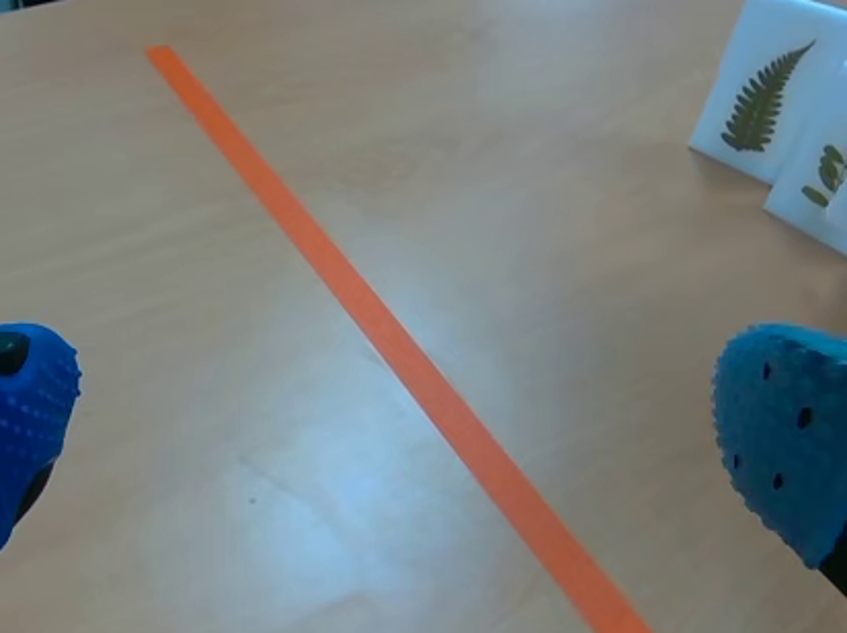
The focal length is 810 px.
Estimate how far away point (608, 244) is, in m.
0.451
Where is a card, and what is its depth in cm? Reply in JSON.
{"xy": [788, 46], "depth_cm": 45.1}
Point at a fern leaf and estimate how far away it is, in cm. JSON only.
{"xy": [757, 111], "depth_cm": 48.0}
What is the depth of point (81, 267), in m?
0.424
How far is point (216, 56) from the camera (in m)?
0.554
